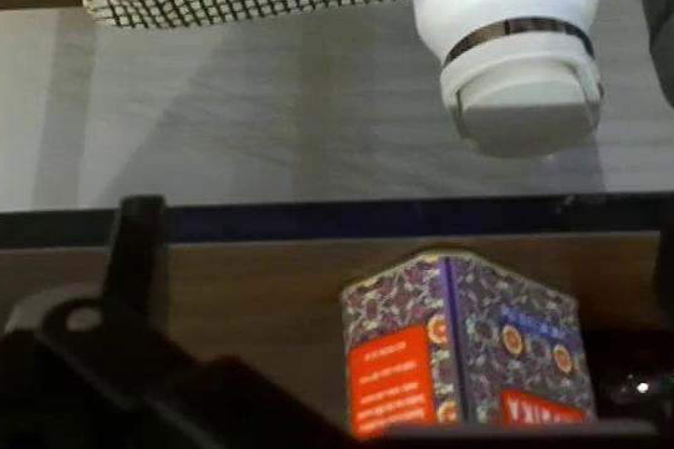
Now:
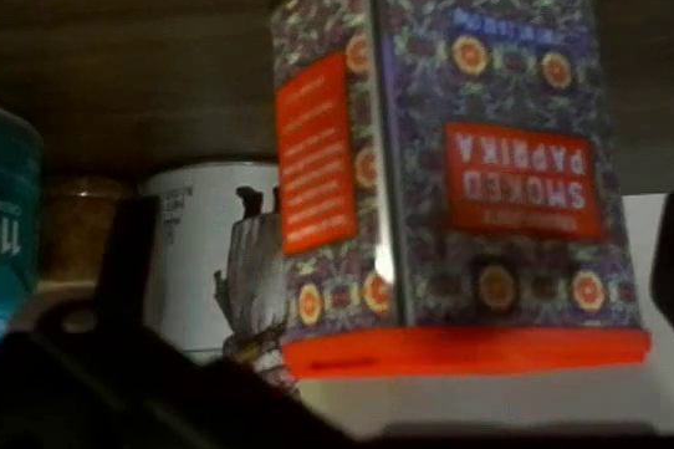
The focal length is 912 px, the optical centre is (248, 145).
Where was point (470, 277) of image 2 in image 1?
out of view
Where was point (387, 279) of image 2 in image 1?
out of view
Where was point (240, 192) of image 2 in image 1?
out of view
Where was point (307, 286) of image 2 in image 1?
out of view
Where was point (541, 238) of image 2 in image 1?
out of view
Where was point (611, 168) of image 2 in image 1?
out of view
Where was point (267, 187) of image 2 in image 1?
out of view
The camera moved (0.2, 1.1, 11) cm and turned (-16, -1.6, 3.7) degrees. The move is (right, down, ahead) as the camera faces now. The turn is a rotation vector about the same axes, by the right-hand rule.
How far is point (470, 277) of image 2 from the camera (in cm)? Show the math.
Same point in image 1: out of view, so can't triangulate
Depth by eye ≈ 15.5 cm
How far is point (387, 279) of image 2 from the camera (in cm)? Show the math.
Same point in image 1: out of view, so can't triangulate
Depth by eye ≈ 15.4 cm
